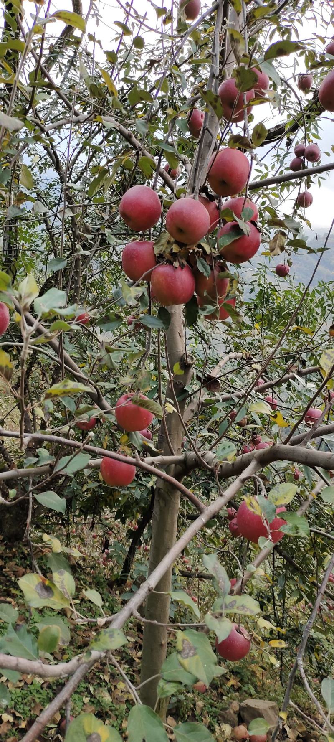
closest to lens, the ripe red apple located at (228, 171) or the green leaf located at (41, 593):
The green leaf.
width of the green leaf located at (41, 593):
36 mm.
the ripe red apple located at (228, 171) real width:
78 mm.
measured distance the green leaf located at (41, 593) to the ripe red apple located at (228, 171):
682 mm.
